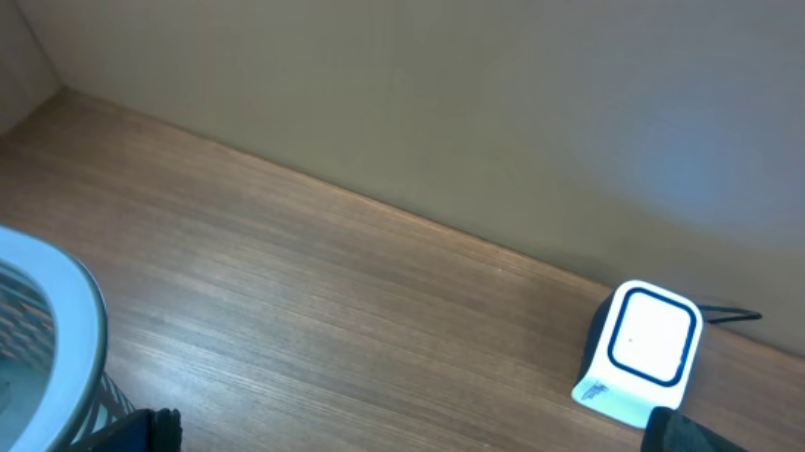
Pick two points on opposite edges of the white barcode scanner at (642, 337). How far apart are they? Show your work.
Actual size ≈ 14.0 cm
Opposite edges: (619, 420), (657, 287)
Size in the image = sqrt((657 - 619)^2 + (420 - 287)^2) = 138 px
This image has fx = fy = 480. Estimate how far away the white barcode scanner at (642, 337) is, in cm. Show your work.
Depth = focal length * actual size / size in the image = 480 * 14.0 / 138 = 48.7 cm
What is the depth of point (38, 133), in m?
0.618
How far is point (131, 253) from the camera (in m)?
0.539
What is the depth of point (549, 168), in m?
0.483
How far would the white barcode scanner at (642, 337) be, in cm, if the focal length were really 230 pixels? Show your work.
Depth = focal length * actual size / size in the image = 230 * 14.0 / 138 = 23.3 cm
